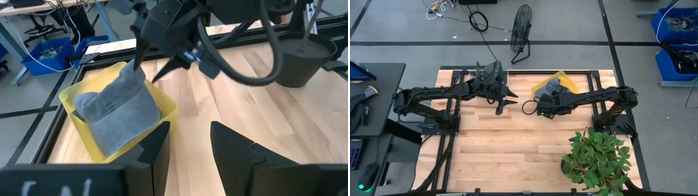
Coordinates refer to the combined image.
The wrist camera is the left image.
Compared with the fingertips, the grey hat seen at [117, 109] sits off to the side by 0.122 m to the left.
